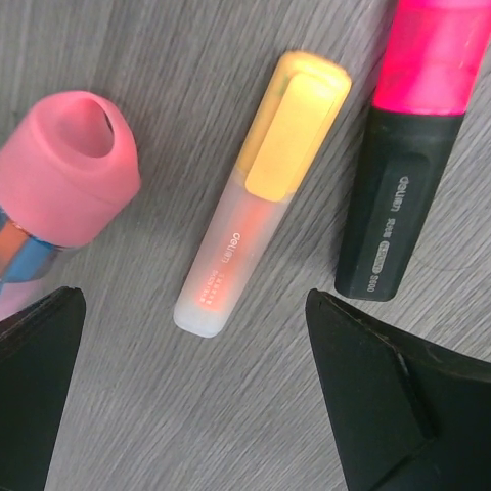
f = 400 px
To slide the orange highlighter at (264, 205) horizontally in the image until it touches the pink-and-black highlighter at (407, 154), which way does the orange highlighter at (264, 205) move, left or right? Right.
If this photo were rotated 90 degrees clockwise, would the orange highlighter at (264, 205) be below or above the pink-and-black highlighter at (407, 154)? Above.
